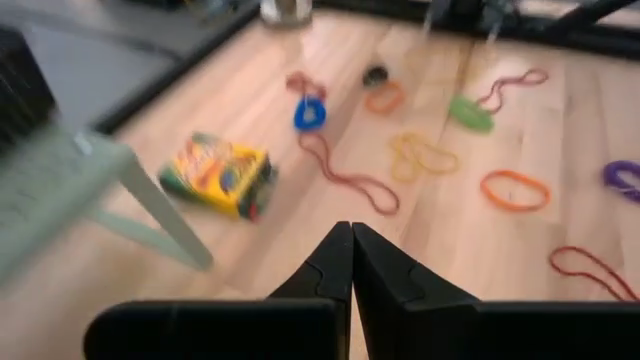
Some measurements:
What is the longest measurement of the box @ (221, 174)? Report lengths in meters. 0.113 m.
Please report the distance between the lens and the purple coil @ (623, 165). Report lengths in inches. 13.8 in.
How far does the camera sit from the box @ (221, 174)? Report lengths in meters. 0.335 m.
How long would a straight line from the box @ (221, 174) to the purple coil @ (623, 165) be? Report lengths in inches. 17.2 in.
